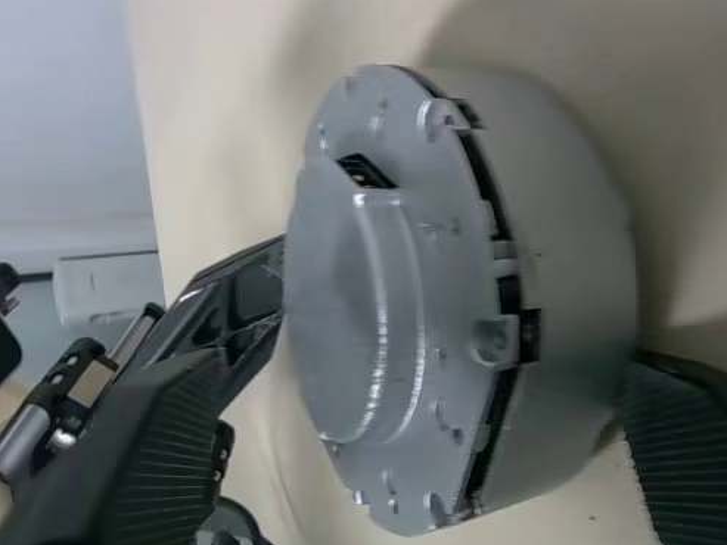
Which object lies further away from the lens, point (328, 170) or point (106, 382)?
The farther one is point (106, 382).
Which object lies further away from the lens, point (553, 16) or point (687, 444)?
The farther one is point (553, 16).
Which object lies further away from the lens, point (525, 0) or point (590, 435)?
The farther one is point (525, 0).
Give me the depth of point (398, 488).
Around 10.4 cm.
